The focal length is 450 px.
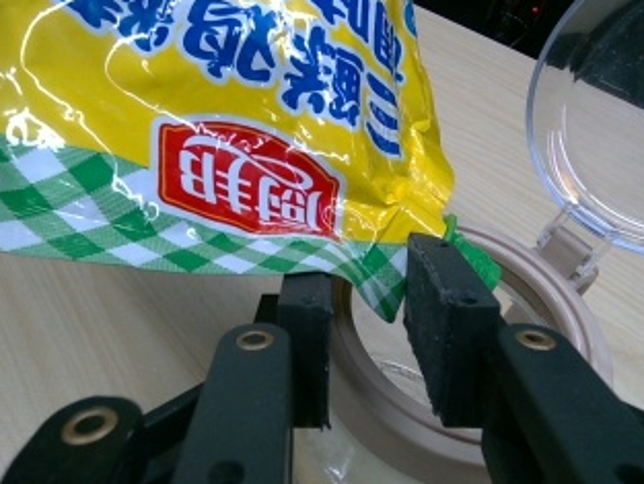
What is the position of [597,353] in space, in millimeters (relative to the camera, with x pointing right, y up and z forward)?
(60, -24, 96)

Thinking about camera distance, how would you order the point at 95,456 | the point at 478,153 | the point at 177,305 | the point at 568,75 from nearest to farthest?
the point at 95,456, the point at 568,75, the point at 177,305, the point at 478,153

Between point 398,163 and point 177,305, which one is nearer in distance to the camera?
point 398,163

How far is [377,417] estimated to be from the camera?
0.09 metres

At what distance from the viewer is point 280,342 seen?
0.07 meters

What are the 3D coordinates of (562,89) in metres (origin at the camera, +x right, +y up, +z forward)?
(0.073, 0.046, 0.133)

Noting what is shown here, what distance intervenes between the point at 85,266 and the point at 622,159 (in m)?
0.24

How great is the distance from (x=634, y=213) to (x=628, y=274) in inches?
7.42

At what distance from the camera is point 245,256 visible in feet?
0.27

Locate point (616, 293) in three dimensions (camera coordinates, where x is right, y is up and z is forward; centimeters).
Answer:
(17.9, -3.1, 26.8)

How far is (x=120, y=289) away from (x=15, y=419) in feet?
0.23

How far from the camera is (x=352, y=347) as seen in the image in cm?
8.9

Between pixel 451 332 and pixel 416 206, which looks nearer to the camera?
pixel 451 332

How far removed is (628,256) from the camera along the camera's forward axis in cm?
29.4

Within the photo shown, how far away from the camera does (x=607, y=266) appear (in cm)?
28.5

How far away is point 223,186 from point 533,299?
10.4 cm

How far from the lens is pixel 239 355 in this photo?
0.217ft

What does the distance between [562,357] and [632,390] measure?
0.21 meters

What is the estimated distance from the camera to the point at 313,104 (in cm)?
8.3

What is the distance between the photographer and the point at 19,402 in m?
0.18

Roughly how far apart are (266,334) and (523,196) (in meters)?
0.30

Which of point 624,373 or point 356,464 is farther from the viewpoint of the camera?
point 624,373

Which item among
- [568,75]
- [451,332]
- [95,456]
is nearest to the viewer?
[95,456]
